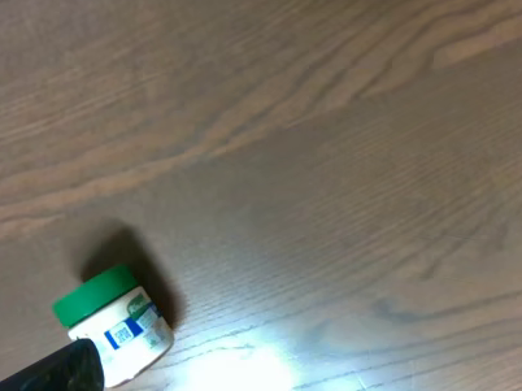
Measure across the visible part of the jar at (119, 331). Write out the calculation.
Actual size ≈ 8.1 cm
Endpoints: (85, 284), (145, 366)
Apparent size = √((145 − 85)² + (366 − 284)²) = 102 px
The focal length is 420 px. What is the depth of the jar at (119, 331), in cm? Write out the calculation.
Distance from the camera = focal length × actual size ÷ apparent size = 420 × 8.1 ÷ 102 = 33.4 cm
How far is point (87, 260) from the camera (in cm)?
38.7
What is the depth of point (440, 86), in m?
0.389
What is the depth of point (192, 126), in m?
0.383
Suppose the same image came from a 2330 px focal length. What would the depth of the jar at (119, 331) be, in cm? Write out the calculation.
Distance from the camera = focal length × actual size ÷ apparent size = 2330 × 8.1 ÷ 102 = 185.0 cm
